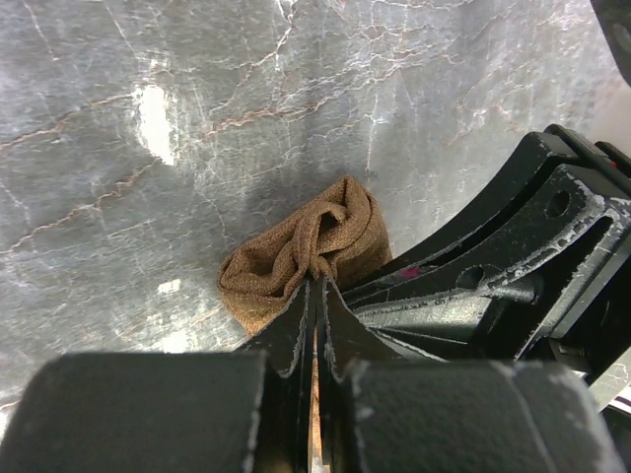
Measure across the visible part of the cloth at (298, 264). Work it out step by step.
True size ≈ 6.8 cm
Edge pixels: (230, 310), (379, 210)
Size in pixels = sqrt((379 - 230)^2 + (310 - 210)^2) = 179 px
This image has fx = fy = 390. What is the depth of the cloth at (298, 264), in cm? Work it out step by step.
Depth = focal length * true size / size in pixels = 390 * 6.8 / 179 = 14.8 cm
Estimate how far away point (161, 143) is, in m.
0.116
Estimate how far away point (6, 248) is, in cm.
10.3
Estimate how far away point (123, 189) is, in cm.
11.5
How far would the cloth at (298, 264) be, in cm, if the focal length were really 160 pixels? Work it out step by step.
Depth = focal length * true size / size in pixels = 160 * 6.8 / 179 = 6.1 cm
